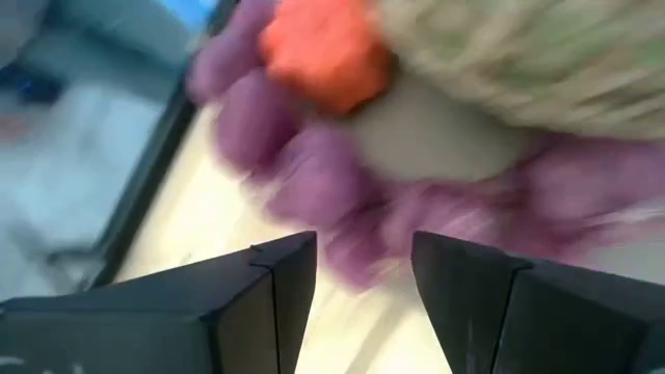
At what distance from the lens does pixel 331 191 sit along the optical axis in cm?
14.7

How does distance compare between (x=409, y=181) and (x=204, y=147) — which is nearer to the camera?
(x=409, y=181)

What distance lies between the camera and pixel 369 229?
0.504ft

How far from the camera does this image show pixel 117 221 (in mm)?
290

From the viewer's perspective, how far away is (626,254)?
0.157 metres

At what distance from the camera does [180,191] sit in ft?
0.943

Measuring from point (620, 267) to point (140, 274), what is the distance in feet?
1.085

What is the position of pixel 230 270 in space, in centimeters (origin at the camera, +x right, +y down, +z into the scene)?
(-1.9, 1.4, 6.0)

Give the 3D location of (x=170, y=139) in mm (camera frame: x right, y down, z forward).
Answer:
(-145, -44, 295)

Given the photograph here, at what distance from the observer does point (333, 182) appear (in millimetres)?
147

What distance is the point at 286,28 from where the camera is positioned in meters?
0.191

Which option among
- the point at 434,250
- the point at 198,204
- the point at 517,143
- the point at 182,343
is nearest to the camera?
the point at 182,343

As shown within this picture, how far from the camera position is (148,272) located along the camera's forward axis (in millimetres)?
284

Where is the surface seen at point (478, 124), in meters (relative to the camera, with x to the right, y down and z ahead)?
(0.084, -0.038, 0.196)

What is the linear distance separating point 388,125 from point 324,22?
7.4 cm

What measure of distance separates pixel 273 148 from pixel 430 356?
0.465 feet

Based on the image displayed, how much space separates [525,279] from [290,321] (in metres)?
0.049

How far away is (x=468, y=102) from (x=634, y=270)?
0.117 m

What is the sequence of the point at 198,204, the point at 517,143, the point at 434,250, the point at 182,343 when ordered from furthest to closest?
the point at 198,204
the point at 517,143
the point at 434,250
the point at 182,343

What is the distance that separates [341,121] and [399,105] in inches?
1.64

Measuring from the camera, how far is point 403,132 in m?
0.215

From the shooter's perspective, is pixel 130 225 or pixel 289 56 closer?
pixel 289 56

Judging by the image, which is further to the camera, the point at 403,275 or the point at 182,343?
the point at 403,275
